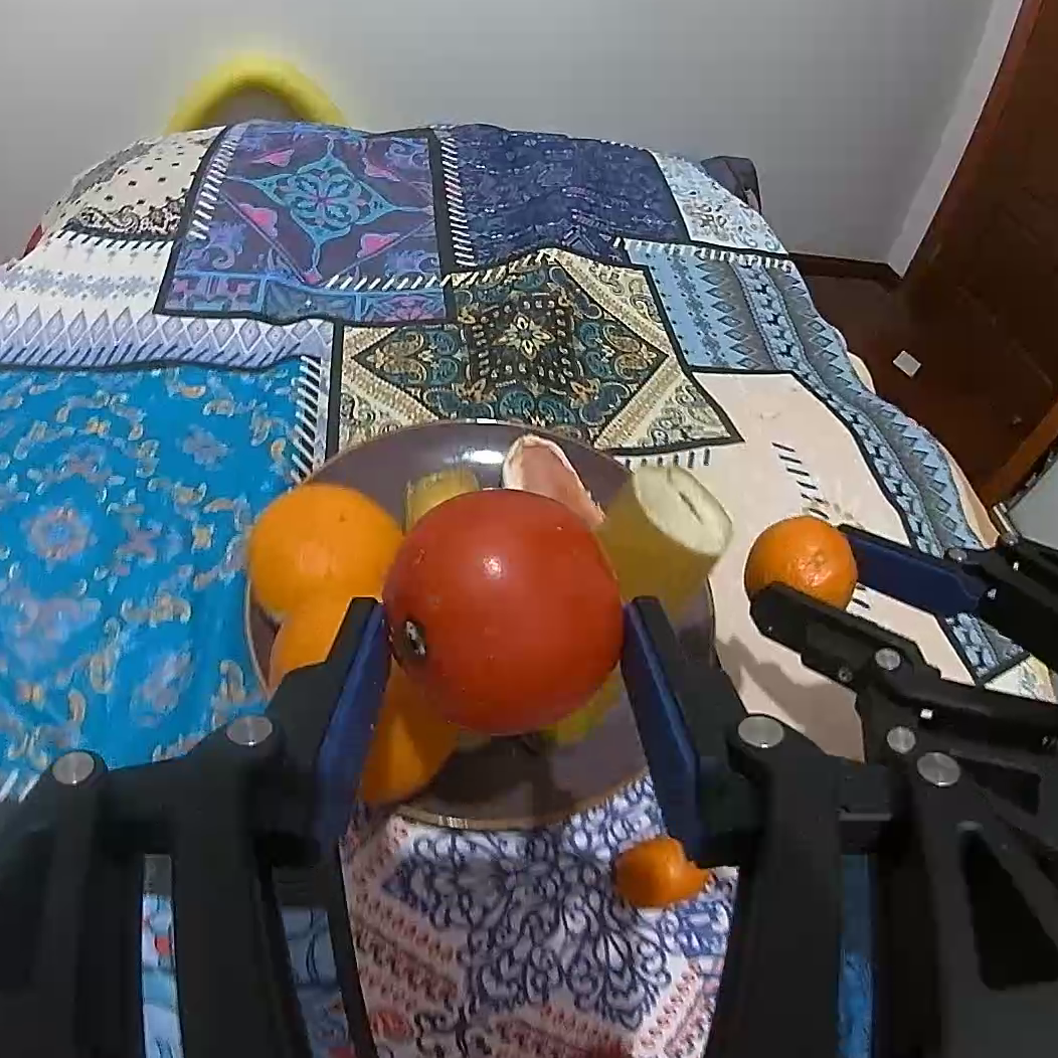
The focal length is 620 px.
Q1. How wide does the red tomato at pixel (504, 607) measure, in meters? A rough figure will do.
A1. 0.04 m.

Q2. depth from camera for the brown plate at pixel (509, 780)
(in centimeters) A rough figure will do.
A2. 20 cm.

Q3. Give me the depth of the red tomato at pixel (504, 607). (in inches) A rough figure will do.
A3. 4 in.

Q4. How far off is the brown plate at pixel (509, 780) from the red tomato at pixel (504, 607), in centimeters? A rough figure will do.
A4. 13 cm.

